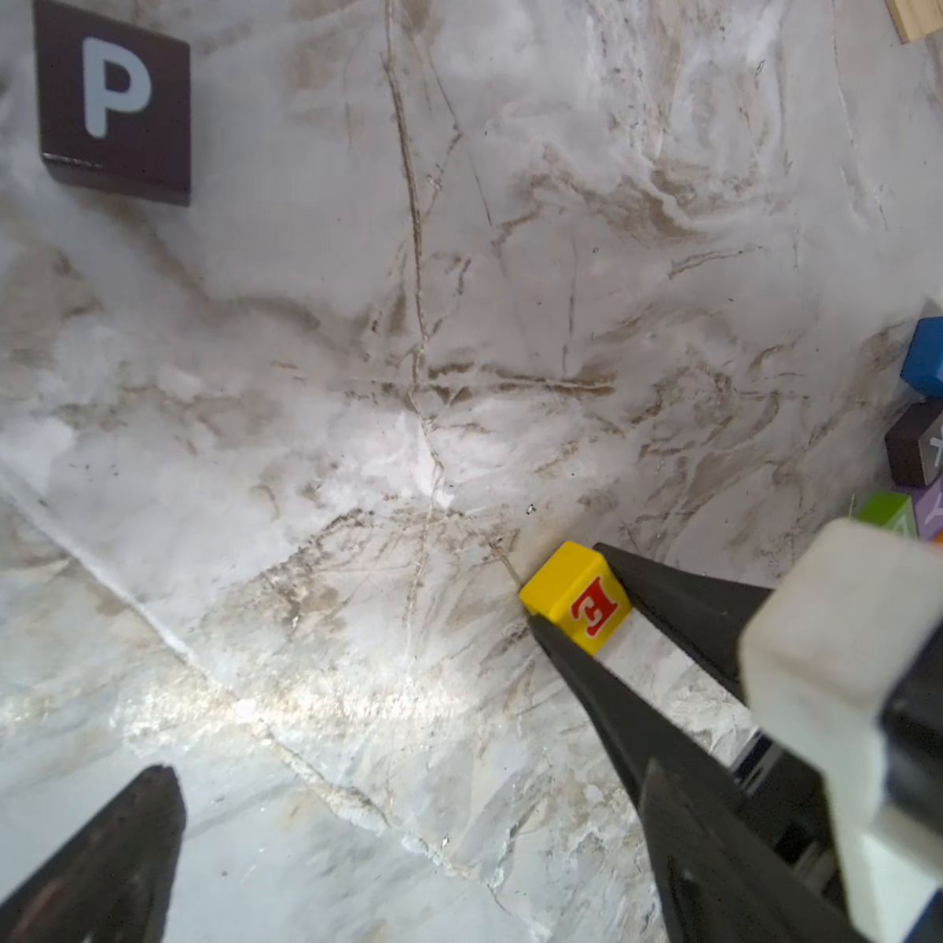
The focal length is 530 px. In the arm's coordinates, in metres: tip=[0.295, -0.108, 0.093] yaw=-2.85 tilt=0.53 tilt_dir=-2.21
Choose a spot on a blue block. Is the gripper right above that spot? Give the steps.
Blue block: at (937, 361)
Spot straight below the gripper: (305, 621)
Gap right in the picture ≈ 0.309 m
Gap up in the picture ≈ 0.081 m
Picture right, in the arm's axes = (cos(yaw), sin(yaw)) = (cos(-2.85), sin(-2.85)) = (-0.958, -0.287)
Picture up, in the arm's axes = (-sin(yaw), cos(yaw)) = (0.287, -0.958)
Move = gap right * picture right + gap up * picture up = 0.309 * (-0.958, -0.287) + 0.081 * (0.287, -0.958) = (-0.273, -0.166) m
Goal = tip + move = (0.295, -0.108) + (-0.273, -0.166) = (0.022, -0.274) m
Length of the move = sqrt((-0.273)^2 + (-0.166)^2) = 0.320 m
Lined up (within 0.02 m)? 0.320 >= 0.02, so no
